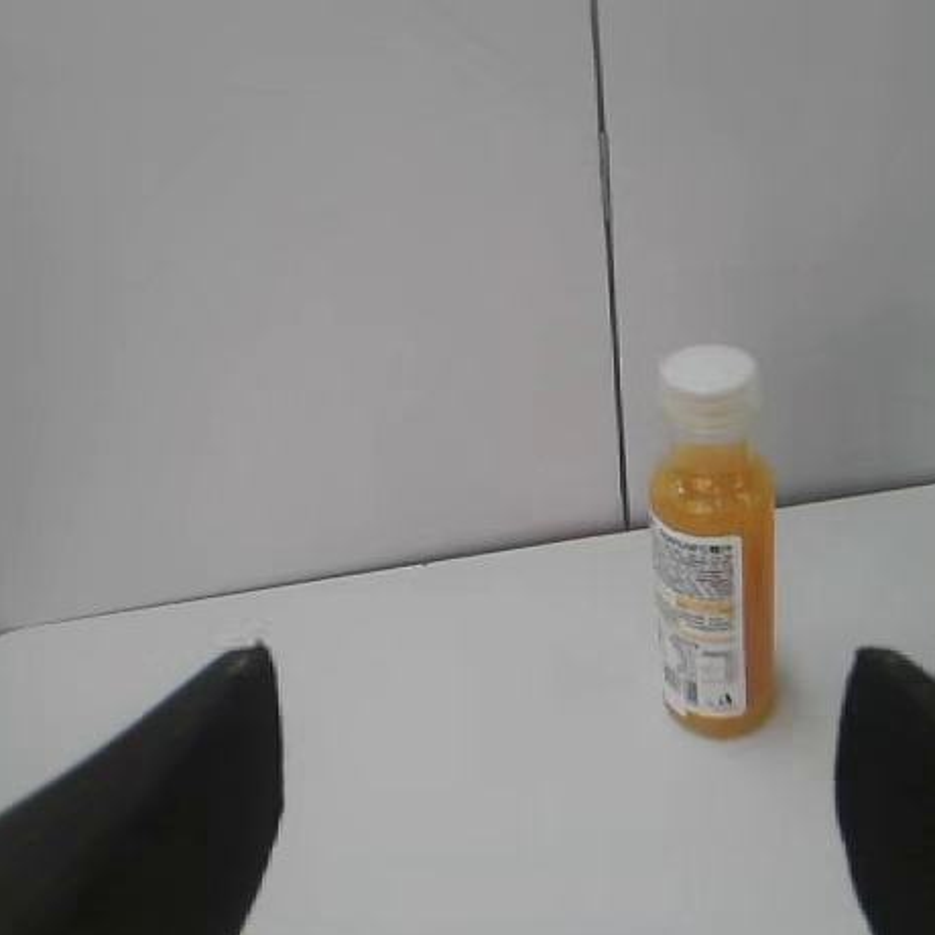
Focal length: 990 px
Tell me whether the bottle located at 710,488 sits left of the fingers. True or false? false
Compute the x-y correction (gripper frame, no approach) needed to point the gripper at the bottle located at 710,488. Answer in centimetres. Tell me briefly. Move 6.6 cm right and 8.0 cm down.
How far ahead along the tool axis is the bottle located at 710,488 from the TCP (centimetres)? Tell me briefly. 27.2 cm ahead.
